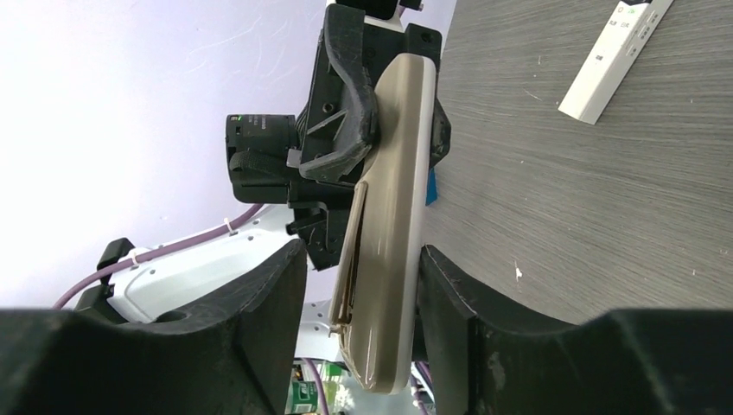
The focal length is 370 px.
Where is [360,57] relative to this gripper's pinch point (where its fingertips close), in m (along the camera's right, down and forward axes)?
(-0.001, -0.095, 0.043)

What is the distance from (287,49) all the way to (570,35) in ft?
1.446

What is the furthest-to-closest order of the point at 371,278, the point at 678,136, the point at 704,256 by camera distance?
the point at 678,136 → the point at 704,256 → the point at 371,278

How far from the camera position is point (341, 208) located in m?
0.318

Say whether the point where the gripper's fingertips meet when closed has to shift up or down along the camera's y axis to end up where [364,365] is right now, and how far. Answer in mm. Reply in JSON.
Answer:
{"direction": "down", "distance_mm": 38}

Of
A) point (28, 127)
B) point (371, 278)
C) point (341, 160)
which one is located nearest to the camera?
point (371, 278)

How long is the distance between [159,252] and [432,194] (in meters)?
0.394

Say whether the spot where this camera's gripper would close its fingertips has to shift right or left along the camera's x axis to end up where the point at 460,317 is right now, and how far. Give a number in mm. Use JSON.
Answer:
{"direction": "right", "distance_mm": 22}

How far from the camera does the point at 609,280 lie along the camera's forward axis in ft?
1.039

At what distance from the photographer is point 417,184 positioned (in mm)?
138

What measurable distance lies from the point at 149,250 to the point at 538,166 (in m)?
0.407

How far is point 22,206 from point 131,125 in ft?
0.726

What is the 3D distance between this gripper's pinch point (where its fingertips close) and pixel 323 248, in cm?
19.2

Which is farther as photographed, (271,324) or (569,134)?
(569,134)

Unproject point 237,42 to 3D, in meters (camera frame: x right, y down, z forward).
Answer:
(-0.217, -0.274, 0.614)

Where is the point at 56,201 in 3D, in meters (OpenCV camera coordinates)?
(-0.522, -0.013, 0.618)

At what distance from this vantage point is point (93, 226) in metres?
0.649

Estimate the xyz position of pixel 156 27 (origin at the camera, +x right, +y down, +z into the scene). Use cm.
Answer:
(-33.0, -28.2, 57.4)

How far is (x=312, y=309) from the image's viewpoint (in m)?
0.455

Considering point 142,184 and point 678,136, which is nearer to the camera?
point 678,136

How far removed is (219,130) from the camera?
2.139ft

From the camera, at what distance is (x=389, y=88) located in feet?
0.492

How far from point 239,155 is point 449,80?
43.9 centimetres

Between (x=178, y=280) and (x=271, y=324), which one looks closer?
(x=271, y=324)

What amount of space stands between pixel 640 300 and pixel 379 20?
0.950ft

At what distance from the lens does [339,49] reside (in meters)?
0.194

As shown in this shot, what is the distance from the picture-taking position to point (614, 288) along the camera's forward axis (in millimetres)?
313
